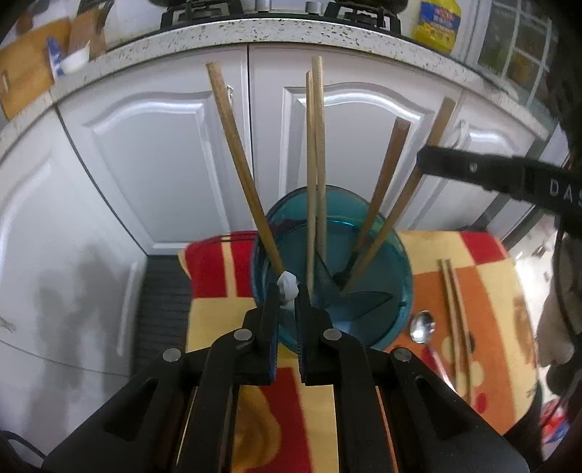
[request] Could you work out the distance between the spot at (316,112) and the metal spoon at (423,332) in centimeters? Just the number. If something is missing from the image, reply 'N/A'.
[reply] 26.6
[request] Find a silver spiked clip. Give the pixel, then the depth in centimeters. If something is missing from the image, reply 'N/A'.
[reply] N/A
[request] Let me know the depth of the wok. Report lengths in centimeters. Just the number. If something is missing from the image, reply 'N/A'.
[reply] N/A
